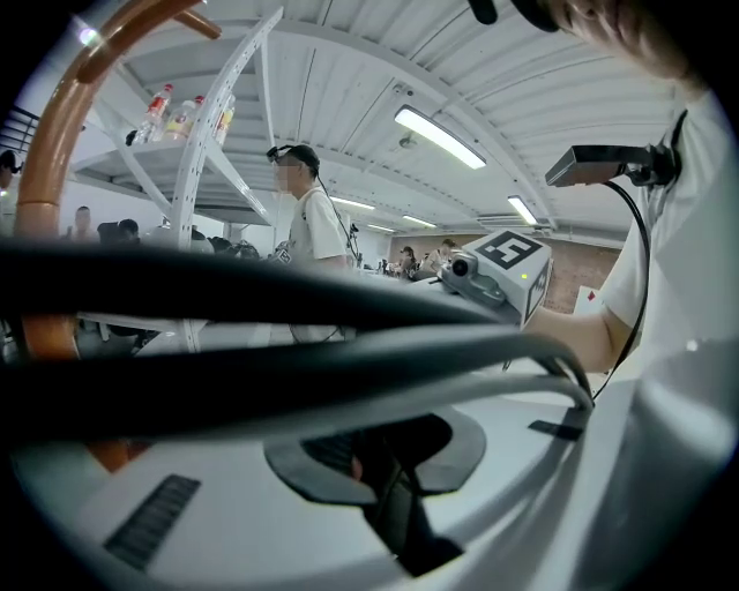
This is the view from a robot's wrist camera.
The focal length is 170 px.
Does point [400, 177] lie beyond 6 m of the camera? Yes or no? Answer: no
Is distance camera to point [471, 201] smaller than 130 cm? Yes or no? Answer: no
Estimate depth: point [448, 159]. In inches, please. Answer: 81.0
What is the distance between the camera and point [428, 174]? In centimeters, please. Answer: 263.6
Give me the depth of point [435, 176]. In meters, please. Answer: 2.626
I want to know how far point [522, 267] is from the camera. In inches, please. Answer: 5.9
